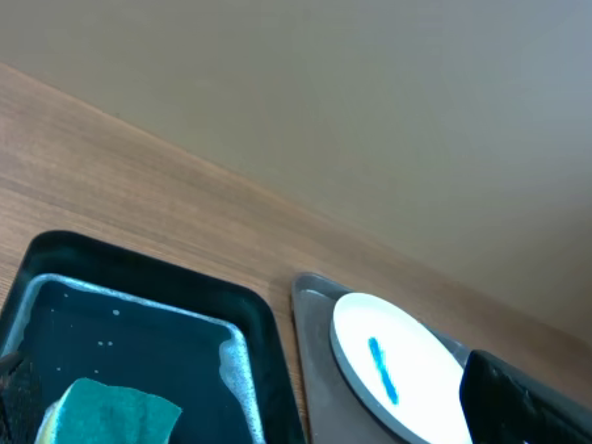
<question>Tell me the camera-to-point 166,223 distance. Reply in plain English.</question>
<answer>Depth: 43.1cm.</answer>
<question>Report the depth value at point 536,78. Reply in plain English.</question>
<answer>64.0cm.</answer>
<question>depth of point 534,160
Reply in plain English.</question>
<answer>Close to 72.1cm.</answer>
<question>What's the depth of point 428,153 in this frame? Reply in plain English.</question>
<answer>About 67.8cm.</answer>
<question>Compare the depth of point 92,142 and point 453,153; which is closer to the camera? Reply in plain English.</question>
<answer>Point 92,142.</answer>
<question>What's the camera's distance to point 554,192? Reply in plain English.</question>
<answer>I'd say 76.4cm.</answer>
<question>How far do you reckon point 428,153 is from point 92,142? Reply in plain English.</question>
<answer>~48.3cm</answer>
